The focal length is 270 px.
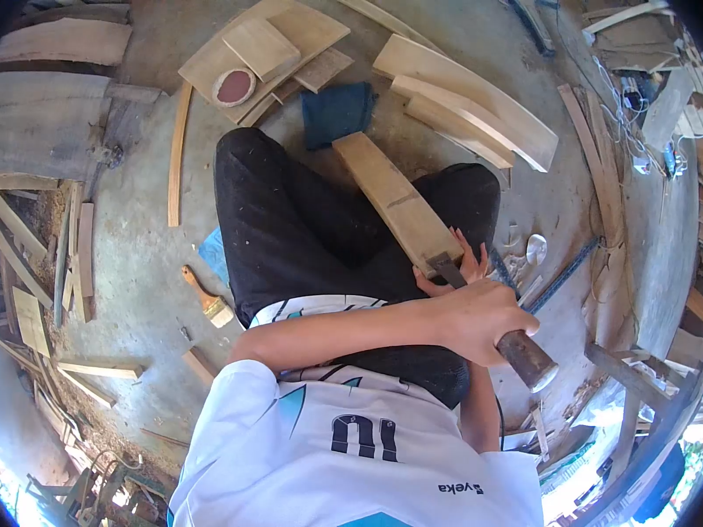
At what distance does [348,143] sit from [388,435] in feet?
1.734

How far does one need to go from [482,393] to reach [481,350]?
0.575 ft

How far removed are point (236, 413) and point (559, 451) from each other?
1.809 m

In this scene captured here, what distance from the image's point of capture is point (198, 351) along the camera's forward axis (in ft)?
2.176

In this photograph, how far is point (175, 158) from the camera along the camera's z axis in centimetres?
54.4

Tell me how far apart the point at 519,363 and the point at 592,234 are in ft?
2.863

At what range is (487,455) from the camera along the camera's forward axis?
0.869 ft

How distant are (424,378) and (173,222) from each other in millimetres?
659

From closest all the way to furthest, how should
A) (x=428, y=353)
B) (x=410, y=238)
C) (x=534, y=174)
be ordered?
(x=428, y=353) < (x=410, y=238) < (x=534, y=174)

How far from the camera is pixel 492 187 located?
478mm

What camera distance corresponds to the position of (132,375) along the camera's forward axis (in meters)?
0.622

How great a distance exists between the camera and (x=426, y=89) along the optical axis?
490mm

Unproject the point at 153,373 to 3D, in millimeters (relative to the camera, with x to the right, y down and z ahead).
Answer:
(-670, 370, 677)

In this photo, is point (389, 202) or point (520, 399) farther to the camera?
point (520, 399)

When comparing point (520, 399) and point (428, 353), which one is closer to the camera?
point (428, 353)

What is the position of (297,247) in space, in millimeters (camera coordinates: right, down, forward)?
(-87, -27, 430)

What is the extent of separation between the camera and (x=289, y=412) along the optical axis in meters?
0.300

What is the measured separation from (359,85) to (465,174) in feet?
1.059

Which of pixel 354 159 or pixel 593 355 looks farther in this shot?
pixel 593 355

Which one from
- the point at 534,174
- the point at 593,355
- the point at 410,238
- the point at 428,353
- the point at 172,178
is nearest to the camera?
the point at 428,353

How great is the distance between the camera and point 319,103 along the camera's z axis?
1.707 ft

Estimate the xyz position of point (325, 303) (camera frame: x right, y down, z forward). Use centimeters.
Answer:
(-3.8, 5.9, 39.3)

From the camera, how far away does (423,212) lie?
1.410 feet
